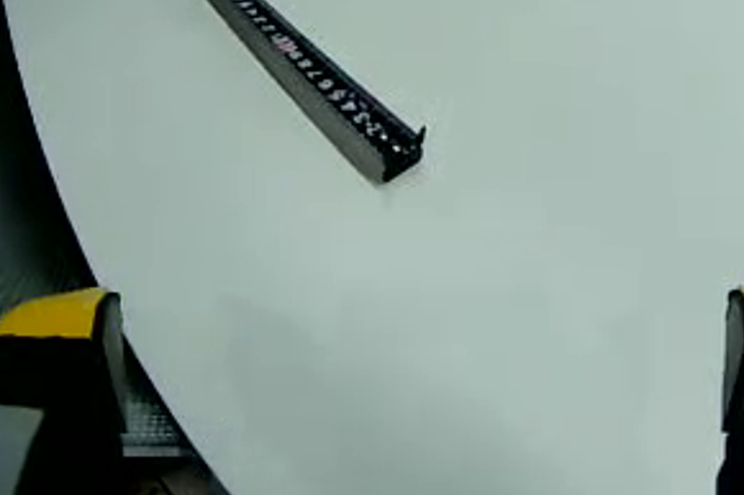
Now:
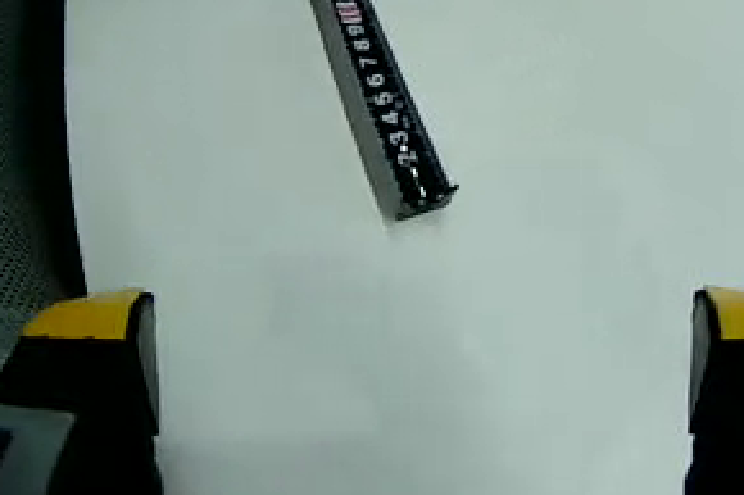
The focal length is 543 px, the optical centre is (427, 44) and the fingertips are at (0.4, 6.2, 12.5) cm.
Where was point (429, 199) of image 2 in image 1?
[405, 152]
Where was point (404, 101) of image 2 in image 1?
[355, 91]
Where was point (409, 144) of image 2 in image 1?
[371, 119]
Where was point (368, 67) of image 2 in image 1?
[316, 77]
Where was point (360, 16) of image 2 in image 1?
[295, 45]
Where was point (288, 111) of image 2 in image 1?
[258, 130]
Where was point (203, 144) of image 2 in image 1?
[192, 174]
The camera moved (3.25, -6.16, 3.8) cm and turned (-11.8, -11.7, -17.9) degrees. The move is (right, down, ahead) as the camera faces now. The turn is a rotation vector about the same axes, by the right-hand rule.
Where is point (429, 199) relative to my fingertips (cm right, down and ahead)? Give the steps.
In image 1: (405, 152)
Lens distortion: small
Without the rotation = (405, 152) rotated by (11.8, 11.7, 17.9) degrees = (500, 46)
Shift in y = 46 - 199 = -153 px
Pixels from centre = 46 - 44 = 2 px
Depth = (focal length * move down - pixels from centre * move ahead) / shift = (543 * (-6.16) - 2 * 3.8) / (-153) = (-3344.88 - 7.6) / (-153) = -3352.48 / (-153) = 21.9 cm
Right of the camera = (x - centre x) * depth / focal length = (429 - 427) * 21.9 / 543 = 0.1 cm
Down from the camera = (y - centre y) * depth / focal length = (199 - 44) * 21.9 / 543 = 6.3 cm
Offset = (right, down, depth) - fingertips = (0.1, 6.3, 21.9) - (0.4, 6.2, 12.5) = (-0.3, 0.1, 9.4) cm
Would closing now pinch that exact spot? no
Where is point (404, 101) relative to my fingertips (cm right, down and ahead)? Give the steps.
In image 1: (355, 91)
Lens distortion: small
Without the rotation = (355, 91) rotated by (11.8, 11.7, 17.9) degrees = (471, -27)
Shift in y = -27 - 101 = -128 px
Pixels from centre = -27 - 44 = -71 px
Depth = (focal length * move down - pixels from centre * move ahead) / shift = (543 * (-6.16) - (-71) * 3.8) / (-128) = (-3344.88 - (-269.8)) / (-128) = -3075.08 / (-128) = 24.0 cm
Right of the camera = (x - centre x) * depth / focal length = (404 - 427) * 24.0 / 543 = -1.0 cm
Down from the camera = (y - centre y) * depth / focal length = (101 - 44) * 24.0 / 543 = 2.5 cm
Offset = (right, down, depth) - fingertips = (-1.0, 2.5, 24.0) - (0.4, 6.2, 12.5) = (-1.4, -3.7, 11.5) cm
Would closing now pinch that exact spot? no
